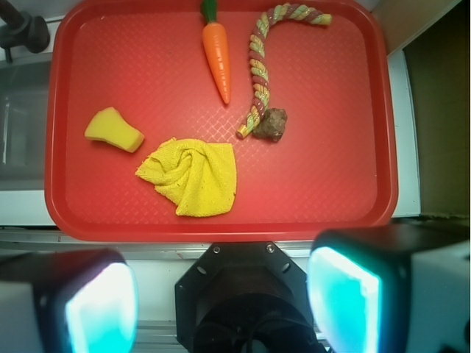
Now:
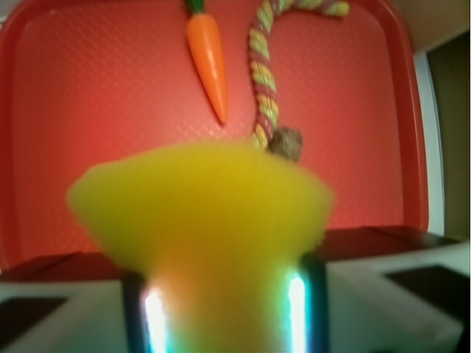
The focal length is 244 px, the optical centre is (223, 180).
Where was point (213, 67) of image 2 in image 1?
[220, 61]
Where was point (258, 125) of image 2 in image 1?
[253, 106]
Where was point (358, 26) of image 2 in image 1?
[341, 33]
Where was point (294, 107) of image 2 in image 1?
[284, 94]
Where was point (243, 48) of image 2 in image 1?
[245, 49]
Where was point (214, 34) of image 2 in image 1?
[222, 37]
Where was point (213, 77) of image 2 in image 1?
[220, 69]
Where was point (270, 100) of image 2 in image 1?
[263, 87]
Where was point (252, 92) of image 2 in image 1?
[250, 82]
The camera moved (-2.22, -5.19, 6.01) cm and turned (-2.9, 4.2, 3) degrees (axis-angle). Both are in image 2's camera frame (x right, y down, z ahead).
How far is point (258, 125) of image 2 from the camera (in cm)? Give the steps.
In image 1: (253, 106)
Lens distortion: small
Without the rotation = (253, 106) rotated by (2.9, -4.2, -3) degrees = (231, 92)
Shift in y = 92 − 125 = -33 px
Pixels from centre = 92 − 180 = -88 px
Depth = (focal length × move down − pixels from centre × move ahead) / shift = (244 × (-5.19) − (-88) × 6.01) / (-33) = (-1266.36 − (-528.88)) / (-33) = -737.48 / (-33) = 22.3 cm
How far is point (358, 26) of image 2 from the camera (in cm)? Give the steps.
In image 1: (341, 33)
Lens distortion: too large to triangulate
Depth by eye ≈ 24.1 cm
